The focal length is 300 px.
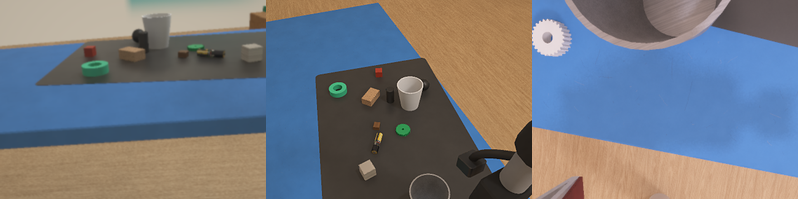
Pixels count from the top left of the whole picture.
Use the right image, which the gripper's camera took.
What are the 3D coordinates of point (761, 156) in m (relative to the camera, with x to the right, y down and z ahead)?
(0.075, 0.044, 0.228)

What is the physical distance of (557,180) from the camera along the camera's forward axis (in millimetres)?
1147

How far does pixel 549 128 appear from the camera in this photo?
26.2 cm

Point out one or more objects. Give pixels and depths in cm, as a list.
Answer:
- gear [545,35]: 24.6 cm

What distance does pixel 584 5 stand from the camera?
14.9 centimetres

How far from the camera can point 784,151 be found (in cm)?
22.4

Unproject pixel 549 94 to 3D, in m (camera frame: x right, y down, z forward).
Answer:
(-0.096, -0.004, 0.258)

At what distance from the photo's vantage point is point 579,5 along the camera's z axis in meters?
0.145

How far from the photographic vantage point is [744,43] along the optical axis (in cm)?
22.3

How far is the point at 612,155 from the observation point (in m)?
1.093

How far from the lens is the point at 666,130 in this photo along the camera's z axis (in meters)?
0.241
